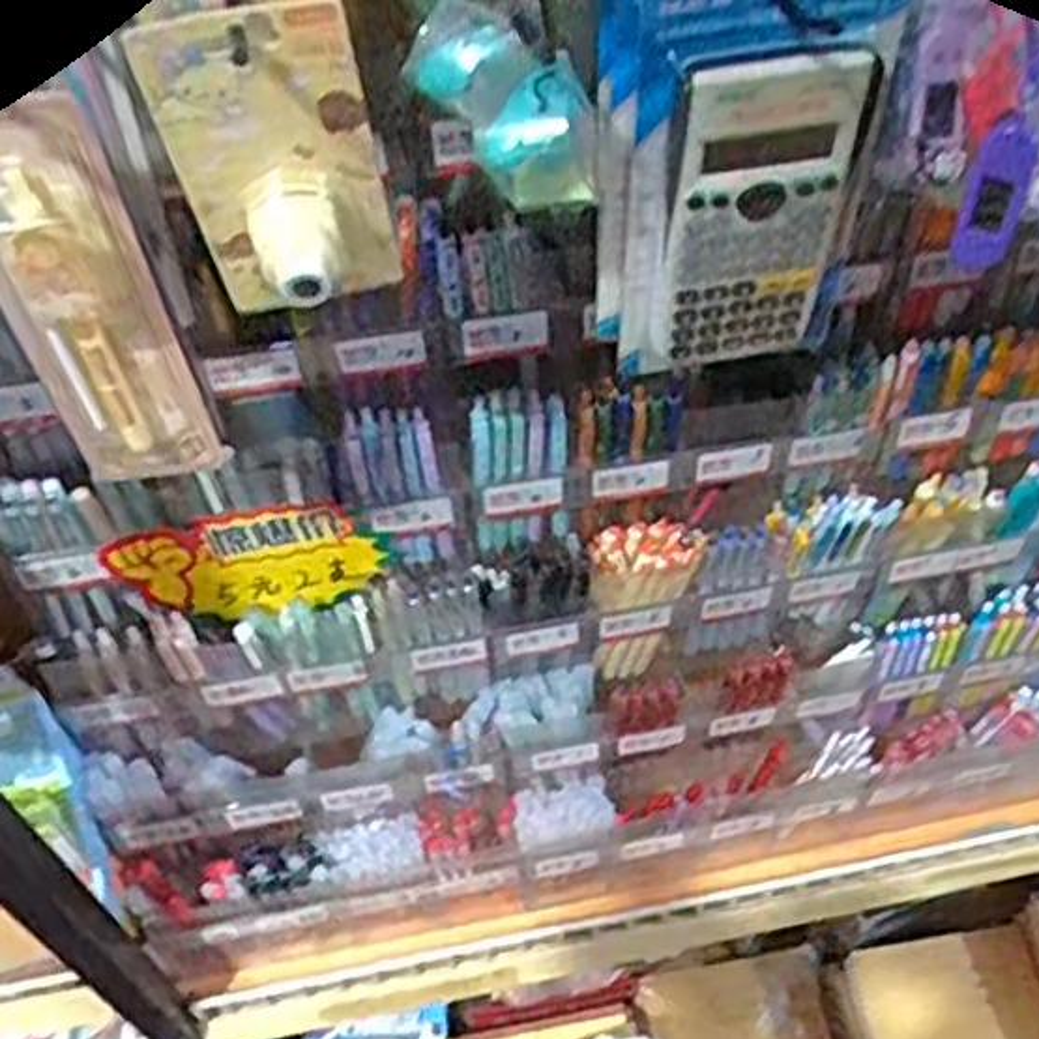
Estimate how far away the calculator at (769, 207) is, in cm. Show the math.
Edges: (785, 54), (747, 358)
Physical size ≈ 12.9 cm
Size in pixels = √((785 - 747)² + (358 - 54)²) = 306 px
Focal length ≈ 1120 px
Depth = focal length · physical size / size in pixels = 1120 · 12.9 / 306 = 47.2 cm
